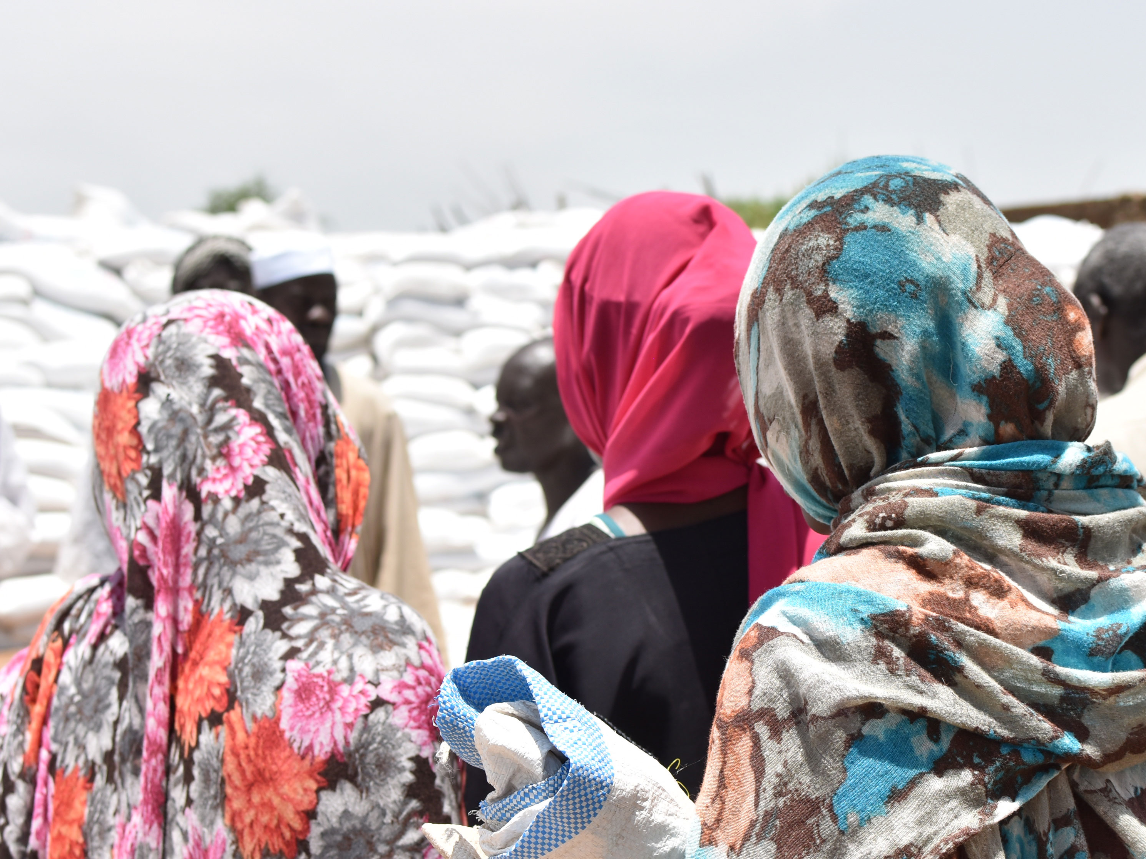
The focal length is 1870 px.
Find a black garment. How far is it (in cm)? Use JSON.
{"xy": [624, 628], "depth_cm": 224.2}
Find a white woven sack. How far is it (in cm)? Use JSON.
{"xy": [571, 807], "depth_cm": 169.0}
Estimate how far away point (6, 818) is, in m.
2.391
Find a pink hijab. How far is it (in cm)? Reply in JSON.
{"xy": [668, 366], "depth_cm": 235.4}
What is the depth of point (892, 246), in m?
1.799
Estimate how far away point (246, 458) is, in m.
2.295
